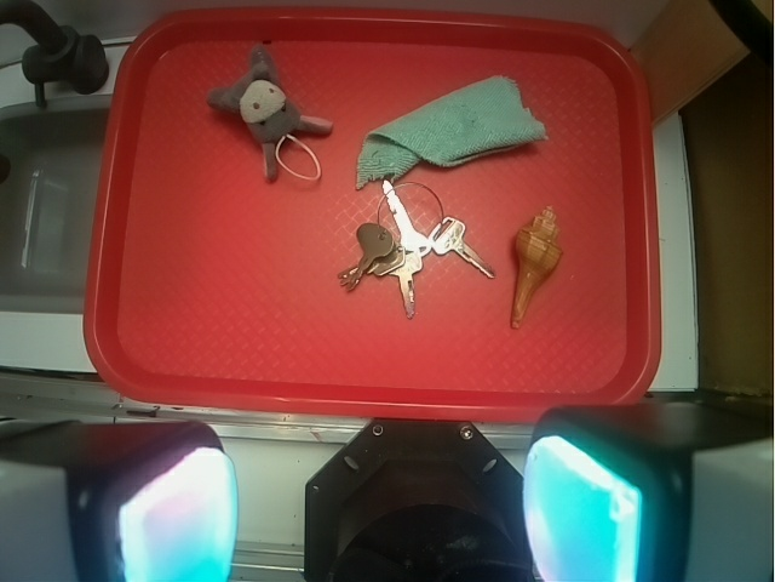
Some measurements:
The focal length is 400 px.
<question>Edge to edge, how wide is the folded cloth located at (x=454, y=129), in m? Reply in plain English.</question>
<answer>For the folded cloth located at (x=454, y=129), the width is 0.05 m.</answer>
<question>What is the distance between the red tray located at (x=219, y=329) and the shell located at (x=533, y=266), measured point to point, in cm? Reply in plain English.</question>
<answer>From the red tray located at (x=219, y=329) to the shell located at (x=533, y=266) it is 24 cm.</answer>
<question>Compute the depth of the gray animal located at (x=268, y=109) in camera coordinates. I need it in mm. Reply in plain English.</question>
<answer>The distance between the lens and the gray animal located at (x=268, y=109) is 269 mm.</answer>
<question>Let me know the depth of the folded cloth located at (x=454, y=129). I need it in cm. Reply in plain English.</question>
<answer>The depth of the folded cloth located at (x=454, y=129) is 30 cm.</answer>
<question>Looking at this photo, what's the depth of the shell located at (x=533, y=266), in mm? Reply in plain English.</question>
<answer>The range from the camera to the shell located at (x=533, y=266) is 287 mm.</answer>
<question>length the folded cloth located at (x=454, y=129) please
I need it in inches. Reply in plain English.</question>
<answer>At its longest, the folded cloth located at (x=454, y=129) measures roughly 5 in.</answer>
